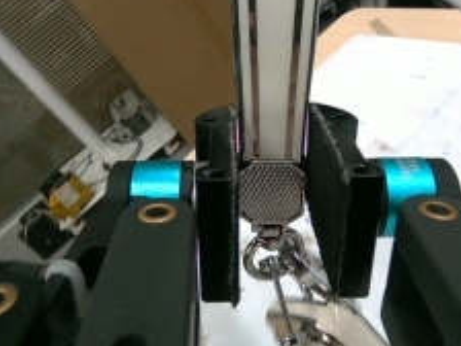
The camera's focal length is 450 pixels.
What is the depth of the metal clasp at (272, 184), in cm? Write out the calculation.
Real size ≈ 1.5 cm
Edges: (272, 161), (272, 225)
Size in pixels = 225 - 161 = 64 px
Depth = focal length × real size / size in pixels = 450 × 1.5 / 64 = 10.5 cm
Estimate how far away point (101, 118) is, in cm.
114.0
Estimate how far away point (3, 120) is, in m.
1.098
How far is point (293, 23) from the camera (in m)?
0.092
